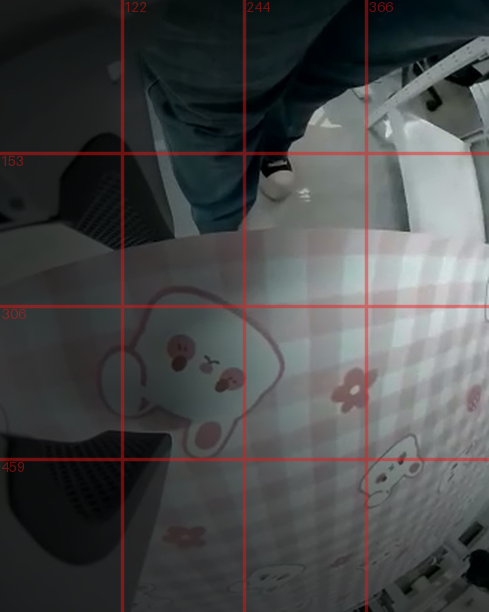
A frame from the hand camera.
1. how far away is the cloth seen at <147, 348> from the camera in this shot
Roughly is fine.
It's 10 cm away.
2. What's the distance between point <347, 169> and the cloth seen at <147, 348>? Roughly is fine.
Roughly 106 cm in a straight line.
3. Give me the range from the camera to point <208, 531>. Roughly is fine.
Around 12 cm.
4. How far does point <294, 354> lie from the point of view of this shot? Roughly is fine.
Somewhere near 11 cm.
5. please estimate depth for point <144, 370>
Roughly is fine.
Close to 11 cm.
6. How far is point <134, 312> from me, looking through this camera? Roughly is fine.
Estimated at 9 cm.
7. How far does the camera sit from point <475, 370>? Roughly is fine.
Close to 15 cm.
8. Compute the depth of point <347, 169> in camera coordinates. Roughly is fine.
It's about 83 cm away.
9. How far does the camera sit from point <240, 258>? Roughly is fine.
10 cm.
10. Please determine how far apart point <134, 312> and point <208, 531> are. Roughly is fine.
About 17 cm.
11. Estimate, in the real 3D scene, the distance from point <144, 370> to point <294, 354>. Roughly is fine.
8 cm
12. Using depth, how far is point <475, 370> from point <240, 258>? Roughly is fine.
Estimated: 27 cm.
